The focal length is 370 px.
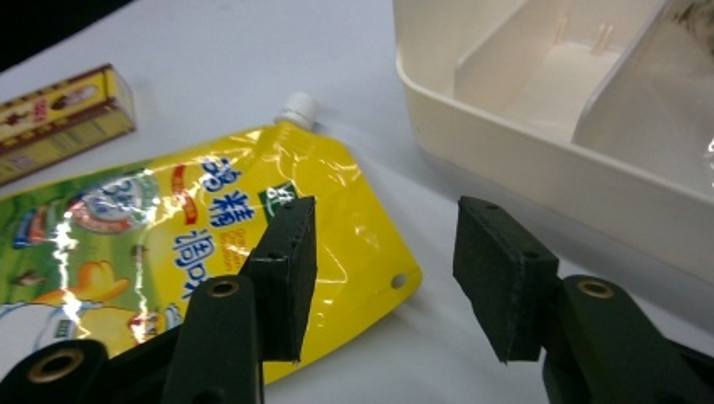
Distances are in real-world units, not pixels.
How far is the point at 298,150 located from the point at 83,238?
0.369 ft

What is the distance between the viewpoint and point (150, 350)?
63 mm

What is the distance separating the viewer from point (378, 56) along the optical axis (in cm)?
26.1

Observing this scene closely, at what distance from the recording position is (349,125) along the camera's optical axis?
8.83 inches

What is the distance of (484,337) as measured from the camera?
0.143 metres

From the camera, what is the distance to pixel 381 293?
141mm

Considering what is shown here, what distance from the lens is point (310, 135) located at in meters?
0.205

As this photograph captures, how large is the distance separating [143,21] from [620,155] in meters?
0.411

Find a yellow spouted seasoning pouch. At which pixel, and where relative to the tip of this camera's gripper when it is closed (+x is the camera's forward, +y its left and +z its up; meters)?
(170, 228), offset (0.071, 0.102, -0.005)

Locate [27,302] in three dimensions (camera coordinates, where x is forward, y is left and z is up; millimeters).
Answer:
(155, 140, -43)

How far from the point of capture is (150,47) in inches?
12.66

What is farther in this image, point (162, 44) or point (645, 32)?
point (162, 44)

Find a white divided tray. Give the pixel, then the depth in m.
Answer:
(541, 160), 0.140 m

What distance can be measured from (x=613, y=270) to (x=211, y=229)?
0.181 meters

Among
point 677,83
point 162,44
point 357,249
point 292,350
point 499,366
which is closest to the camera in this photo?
point 292,350

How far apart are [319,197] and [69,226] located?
0.121 metres

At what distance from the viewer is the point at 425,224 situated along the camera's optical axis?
0.176 m

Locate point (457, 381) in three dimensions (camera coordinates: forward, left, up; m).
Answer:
(0.136, -0.038, -0.067)

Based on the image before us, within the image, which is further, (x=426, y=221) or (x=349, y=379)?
(x=426, y=221)
